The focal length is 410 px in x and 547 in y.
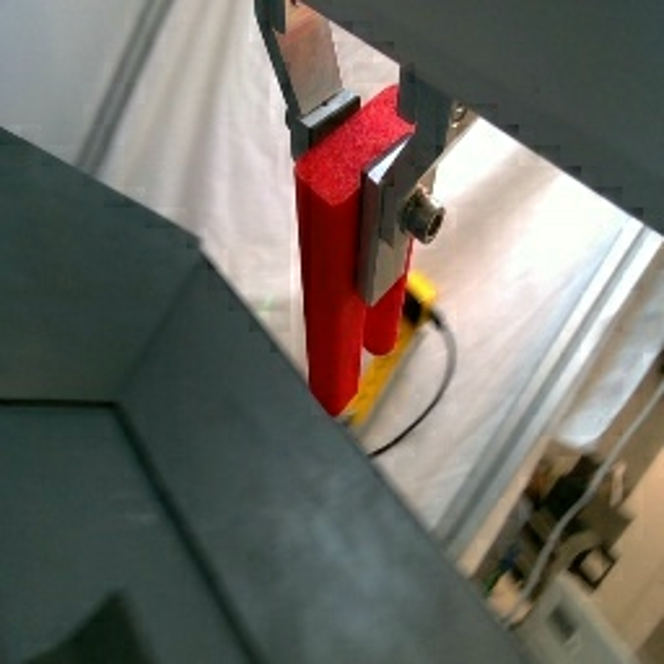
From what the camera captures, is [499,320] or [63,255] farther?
[499,320]

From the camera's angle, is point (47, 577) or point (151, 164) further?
point (151, 164)

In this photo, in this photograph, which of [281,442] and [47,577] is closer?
[47,577]

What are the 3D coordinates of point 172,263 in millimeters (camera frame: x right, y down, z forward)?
(-223, -79, 594)

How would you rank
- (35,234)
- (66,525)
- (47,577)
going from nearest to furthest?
1. (47,577)
2. (66,525)
3. (35,234)

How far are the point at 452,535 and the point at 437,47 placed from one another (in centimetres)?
51.0

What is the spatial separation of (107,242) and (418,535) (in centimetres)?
45.9

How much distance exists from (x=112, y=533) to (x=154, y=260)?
11.31 inches

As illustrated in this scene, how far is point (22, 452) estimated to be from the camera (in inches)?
14.78

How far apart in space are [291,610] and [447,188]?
481 millimetres

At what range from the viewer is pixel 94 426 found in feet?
1.522

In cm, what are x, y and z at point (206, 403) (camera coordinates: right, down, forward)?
(-14.9, 6.5, 51.4)

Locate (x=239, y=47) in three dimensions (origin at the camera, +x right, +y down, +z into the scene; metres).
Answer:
(-0.167, -0.427, 0.799)

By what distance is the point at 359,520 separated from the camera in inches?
18.18

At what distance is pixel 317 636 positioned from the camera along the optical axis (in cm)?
39.7

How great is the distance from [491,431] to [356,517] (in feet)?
0.675

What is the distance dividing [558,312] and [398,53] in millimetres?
541

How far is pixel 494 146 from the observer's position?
0.596 metres

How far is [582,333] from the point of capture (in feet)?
1.648

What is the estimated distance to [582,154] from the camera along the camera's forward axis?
0.057m

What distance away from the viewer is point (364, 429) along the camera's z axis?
59.4 cm

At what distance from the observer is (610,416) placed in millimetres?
442

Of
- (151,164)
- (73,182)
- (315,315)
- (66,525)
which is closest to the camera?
(315,315)
